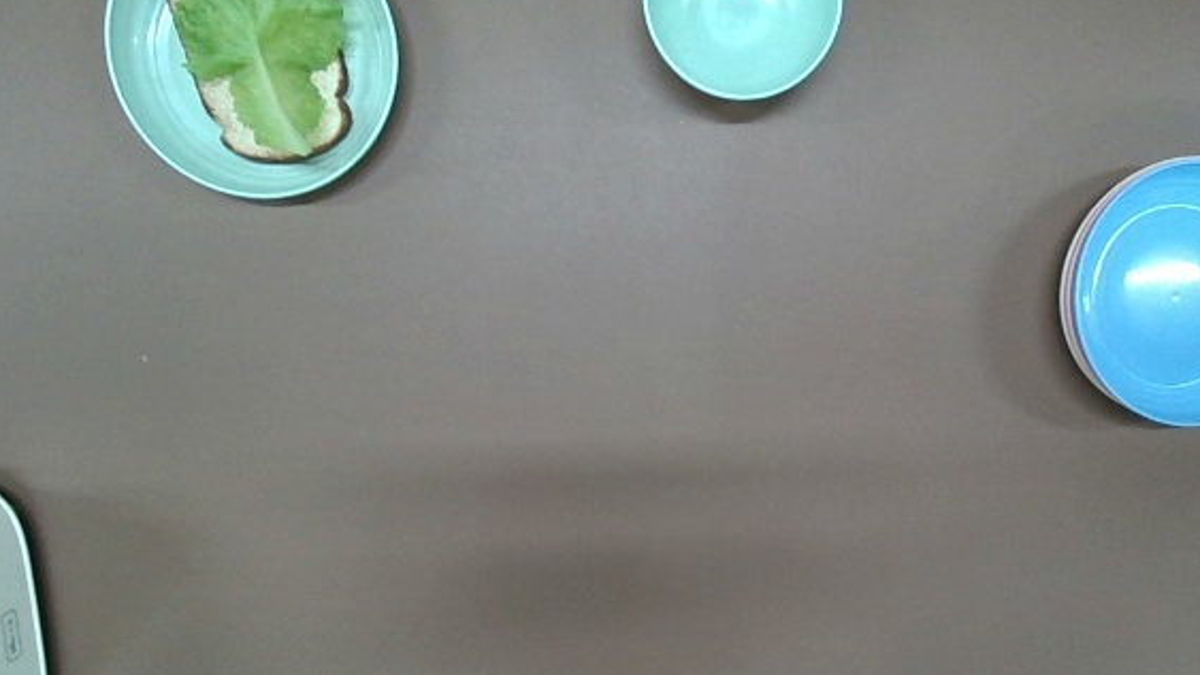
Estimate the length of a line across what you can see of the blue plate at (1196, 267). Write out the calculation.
True span ≈ 19.8 cm
Edge pixels: (1193, 158), (1193, 424)
Span in pixels = 424 − 158 = 266 px
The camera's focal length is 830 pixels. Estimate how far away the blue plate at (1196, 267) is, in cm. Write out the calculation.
Distance from the camera = focal length × true span / span in pixels = 830 × 19.8 / 266 = 61.8 cm
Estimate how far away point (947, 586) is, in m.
0.675
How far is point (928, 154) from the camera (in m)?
0.616
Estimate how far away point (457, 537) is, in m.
0.653
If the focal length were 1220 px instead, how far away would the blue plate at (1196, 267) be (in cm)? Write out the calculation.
Distance from the camera = focal length × true span / span in pixels = 1220 × 19.8 / 266 = 90.8 cm
